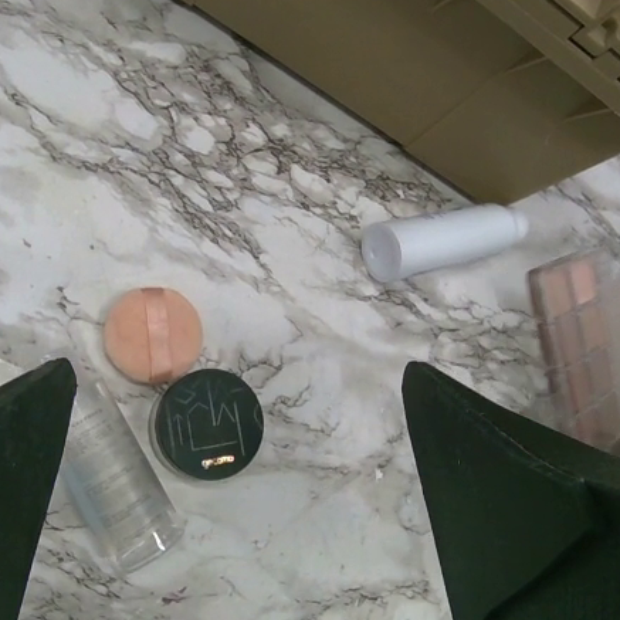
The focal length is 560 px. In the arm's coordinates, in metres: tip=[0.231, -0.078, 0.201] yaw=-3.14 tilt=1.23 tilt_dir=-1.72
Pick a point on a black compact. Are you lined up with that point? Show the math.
Black compact: at (206, 417)
Where the gripper would land if lowered straight down: (127, 429)
Offset right in the image ≈ 0.045 m
Offset up in the image ≈ 0.009 m
Image right, in the arm's axes = (cos(yaw), sin(yaw)) = (cos(-3.14), sin(-3.14)) = (-1.000, -0.002)
Image up, in the arm's axes = (-sin(yaw), cos(yaw)) = (0.002, -1.000)
Move = offset right * image right + offset up * image up = 0.045 * (-1.000, -0.002) + 0.009 * (0.002, -1.000) = (-0.045, -0.009) m
Target = tip + move = (0.231, -0.078) + (-0.045, -0.009) = (0.186, -0.087) m
Distance to move = sqrt((-0.045)^2 + (-0.009)^2) = 0.046 m
Lined up (within 0.02 m)? 0.046 >= 0.02, so no
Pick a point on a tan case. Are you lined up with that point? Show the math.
Tan case: at (515, 70)
Where the gripper would land if lowered straight down: (127, 429)
Offset right in the image ≈ 0.208 m
Offset up in the image ≈ 0.223 m
Image right, in the arm's axes = (cos(yaw), sin(yaw)) = (cos(-3.14), sin(-3.14)) = (-1.000, -0.002)
Image up, in the arm's axes = (-sin(yaw), cos(yaw)) = (0.002, -1.000)
Move = offset right * image right + offset up * image up = 0.208 * (-1.000, -0.002) + 0.223 * (0.002, -1.000) = (-0.208, -0.223) m
Target = tip + move = (0.231, -0.078) + (-0.208, -0.223) = (0.023, -0.301) m
Distance to move = sqrt((-0.208)^2 + (-0.223)^2) = 0.305 m
Lined up (within 0.02 m)? 0.305 >= 0.02, so no
